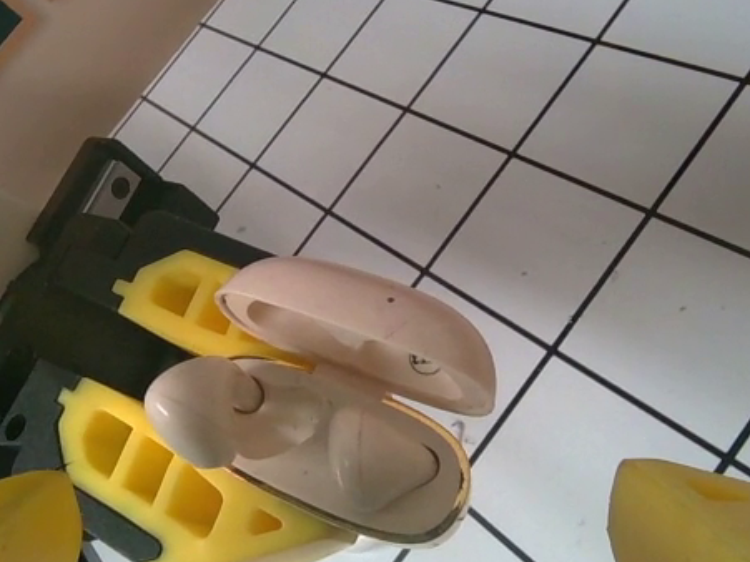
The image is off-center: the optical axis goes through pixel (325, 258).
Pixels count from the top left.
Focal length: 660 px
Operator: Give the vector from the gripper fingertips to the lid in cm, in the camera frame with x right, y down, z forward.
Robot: 0.2, -2.4, 1.5
